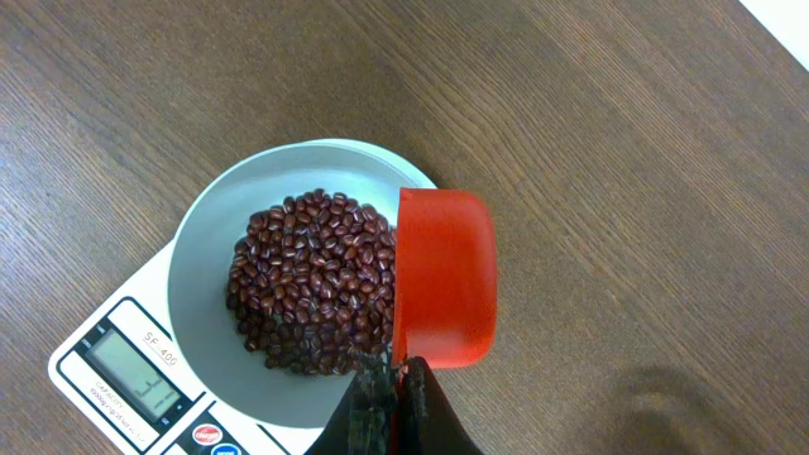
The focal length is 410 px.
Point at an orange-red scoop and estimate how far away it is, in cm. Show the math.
Pixel: (443, 277)
Endpoints: (444, 368), (449, 190)
Size in the image = sqrt((449 - 444)**2 + (368 - 190)**2) = 178 px
True size ~ 5.3 cm
Distance = focal length * true size / size in the image = 410 * 5.3 / 178 = 12.2 cm
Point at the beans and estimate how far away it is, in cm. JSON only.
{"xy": [314, 278], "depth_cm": 20.6}
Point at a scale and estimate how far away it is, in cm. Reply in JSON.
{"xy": [128, 368], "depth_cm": 21.9}
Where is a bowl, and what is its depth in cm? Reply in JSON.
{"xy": [196, 258], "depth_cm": 17.8}
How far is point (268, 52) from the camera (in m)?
0.271
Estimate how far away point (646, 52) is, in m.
0.310
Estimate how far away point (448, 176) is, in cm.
27.4
